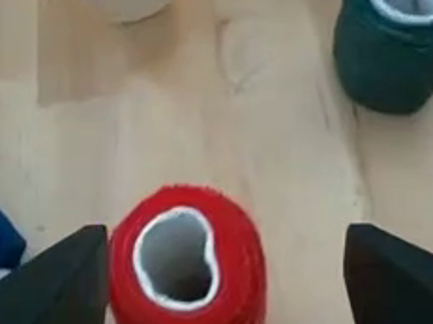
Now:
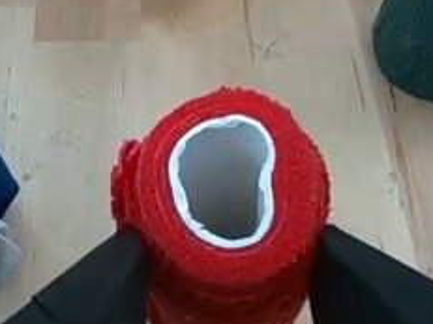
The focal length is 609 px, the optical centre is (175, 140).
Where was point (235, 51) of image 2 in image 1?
[211, 91]
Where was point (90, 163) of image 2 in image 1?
[92, 210]
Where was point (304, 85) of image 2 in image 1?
[274, 114]
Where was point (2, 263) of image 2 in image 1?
hidden
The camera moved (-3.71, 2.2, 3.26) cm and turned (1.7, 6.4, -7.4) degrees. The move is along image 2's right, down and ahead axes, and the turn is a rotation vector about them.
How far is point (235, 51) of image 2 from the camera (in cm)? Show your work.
In image 1: (211, 91)
Lens distortion: small
With the camera's turn undone = (211, 91) rotated by (-1.7, -6.4, 7.4) degrees = (148, 110)
Disparity in x = 148 - 235 = -87 px
Pixels from centre = 148 - 175 = -27 px
Depth = (focal length · move right - pixels from centre · move ahead) / disparity = (609 · (-3.71) - (-27) · 3.26) / (-87) = (-2259.39 - (-88.02)) / (-87) = -2171.37 / (-87) = 25.0 cm
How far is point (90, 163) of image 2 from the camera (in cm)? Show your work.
In image 1: (92, 210)
Lens distortion: small
With the camera's turn undone = (92, 210) rotated by (-1.7, -6.4, 7.4) degrees = (11, 214)
Disparity in x = 11 - 90 = -79 px
Pixels from centre = 11 - 175 = -164 px
Depth = (focal length · move right - pixels from centre · move ahead) / disparity = (609 · (-3.71) - (-164) · 3.26) / (-79) = (-2259.39 - (-534.64)) / (-79) = -1724.75 / (-79) = 21.8 cm
